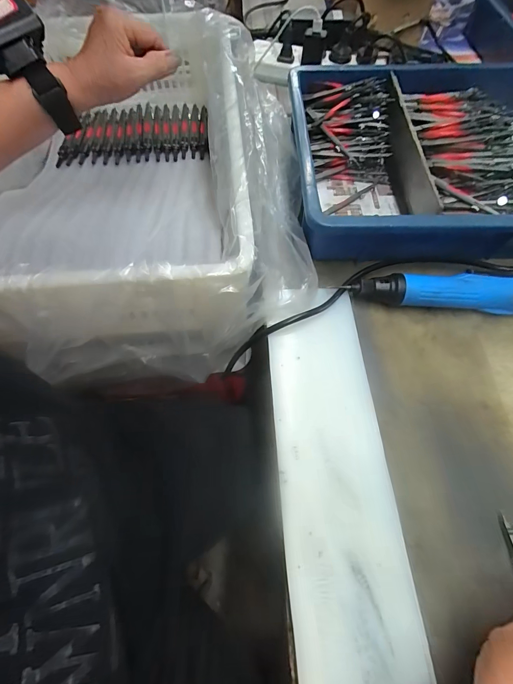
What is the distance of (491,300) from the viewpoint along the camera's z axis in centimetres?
35.2

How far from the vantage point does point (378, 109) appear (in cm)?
42.9

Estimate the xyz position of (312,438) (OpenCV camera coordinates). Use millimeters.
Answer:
(49, 85, 306)

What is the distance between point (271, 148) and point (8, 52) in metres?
0.299

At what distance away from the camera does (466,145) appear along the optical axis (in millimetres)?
383

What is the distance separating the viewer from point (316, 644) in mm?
250

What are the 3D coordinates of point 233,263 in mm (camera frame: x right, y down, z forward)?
(-20, -65, 269)

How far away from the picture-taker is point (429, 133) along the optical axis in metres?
0.400

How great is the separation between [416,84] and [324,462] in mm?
506

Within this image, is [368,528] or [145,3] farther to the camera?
[145,3]

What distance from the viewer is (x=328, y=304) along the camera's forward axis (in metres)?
0.353

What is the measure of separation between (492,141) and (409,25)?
369mm

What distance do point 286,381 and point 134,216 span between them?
28.1cm

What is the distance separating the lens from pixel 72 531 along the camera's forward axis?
0.657 feet

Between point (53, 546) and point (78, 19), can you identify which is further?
point (78, 19)

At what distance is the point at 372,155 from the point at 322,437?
0.373 meters

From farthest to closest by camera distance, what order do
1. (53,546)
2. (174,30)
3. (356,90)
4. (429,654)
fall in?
(174,30) > (356,90) > (429,654) > (53,546)

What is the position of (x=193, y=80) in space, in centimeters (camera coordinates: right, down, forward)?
(-10.6, -43.7, 52.7)

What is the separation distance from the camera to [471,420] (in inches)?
12.85

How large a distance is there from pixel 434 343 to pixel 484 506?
151mm

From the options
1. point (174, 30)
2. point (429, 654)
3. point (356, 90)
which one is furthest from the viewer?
point (174, 30)

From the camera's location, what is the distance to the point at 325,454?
0.989 ft

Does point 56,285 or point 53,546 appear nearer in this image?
point 53,546
